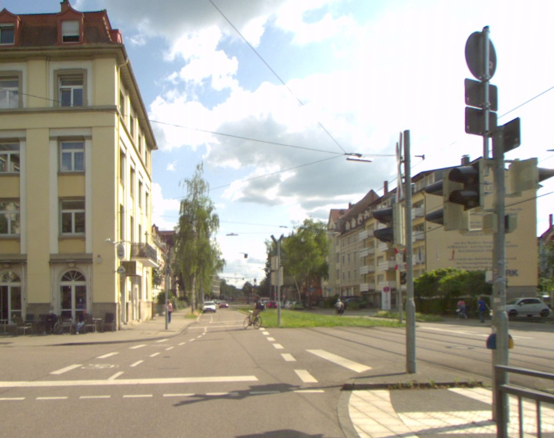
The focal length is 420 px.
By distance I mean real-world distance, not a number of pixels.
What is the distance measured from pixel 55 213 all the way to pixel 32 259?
2.84 meters

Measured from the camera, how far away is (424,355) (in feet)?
42.8

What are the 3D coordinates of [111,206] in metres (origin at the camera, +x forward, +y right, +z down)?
(21.76, -8.93, -0.80)

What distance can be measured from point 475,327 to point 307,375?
22614 mm

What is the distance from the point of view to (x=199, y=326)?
28.4 m

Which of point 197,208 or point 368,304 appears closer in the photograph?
point 197,208

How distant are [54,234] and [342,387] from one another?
1877 cm

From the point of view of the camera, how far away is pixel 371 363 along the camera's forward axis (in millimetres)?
11202

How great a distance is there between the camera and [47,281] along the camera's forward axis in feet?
66.8

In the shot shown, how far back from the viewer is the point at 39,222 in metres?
20.8

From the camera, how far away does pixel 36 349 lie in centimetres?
1447

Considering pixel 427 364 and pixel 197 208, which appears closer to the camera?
pixel 427 364

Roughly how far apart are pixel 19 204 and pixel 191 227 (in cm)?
2252

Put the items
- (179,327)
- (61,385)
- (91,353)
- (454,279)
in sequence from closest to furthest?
(61,385)
(91,353)
(179,327)
(454,279)

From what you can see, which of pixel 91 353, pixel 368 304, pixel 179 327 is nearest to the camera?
pixel 91 353

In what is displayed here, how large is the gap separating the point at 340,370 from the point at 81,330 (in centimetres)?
1522

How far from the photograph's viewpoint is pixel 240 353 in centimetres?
1291

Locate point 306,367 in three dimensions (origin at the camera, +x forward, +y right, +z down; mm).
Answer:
(10299, 687, 3621)

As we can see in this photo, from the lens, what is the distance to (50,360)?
10962 mm

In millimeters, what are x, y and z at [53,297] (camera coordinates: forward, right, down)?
(20345, -12014, 3952)

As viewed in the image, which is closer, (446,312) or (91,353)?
(91,353)

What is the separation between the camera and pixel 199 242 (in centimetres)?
4299

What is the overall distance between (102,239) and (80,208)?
4845mm
